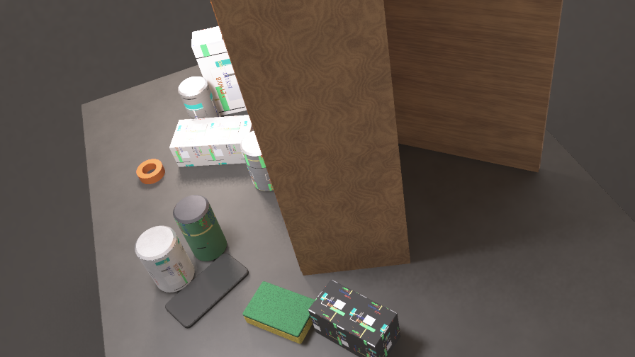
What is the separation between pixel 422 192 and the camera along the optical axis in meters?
1.171

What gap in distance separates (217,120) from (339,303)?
1.813 ft

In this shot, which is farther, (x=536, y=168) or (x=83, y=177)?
(x=83, y=177)

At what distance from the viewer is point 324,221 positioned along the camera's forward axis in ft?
3.207

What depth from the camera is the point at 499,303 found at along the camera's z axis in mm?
987

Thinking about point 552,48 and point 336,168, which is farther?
point 552,48

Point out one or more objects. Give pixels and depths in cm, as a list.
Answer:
- phone [206,290]: 109.2 cm
- box [210,140]: 128.4 cm
- sponge [280,312]: 101.3 cm
- can [164,258]: 104.0 cm

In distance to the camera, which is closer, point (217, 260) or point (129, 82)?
point (217, 260)

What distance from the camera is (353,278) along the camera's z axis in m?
1.066

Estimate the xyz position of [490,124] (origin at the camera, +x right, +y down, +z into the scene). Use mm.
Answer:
(315, -99, 1118)

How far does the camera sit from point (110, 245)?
1.215m

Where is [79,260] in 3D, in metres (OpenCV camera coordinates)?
(-0.812, 0.279, 2.086)

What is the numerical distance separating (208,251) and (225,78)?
1.394 ft

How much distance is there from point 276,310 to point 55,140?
1.887 meters

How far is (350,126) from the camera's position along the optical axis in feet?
2.721

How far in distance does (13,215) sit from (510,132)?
1.909 metres

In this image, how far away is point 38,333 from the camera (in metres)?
1.910

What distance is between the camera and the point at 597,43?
94.01 inches
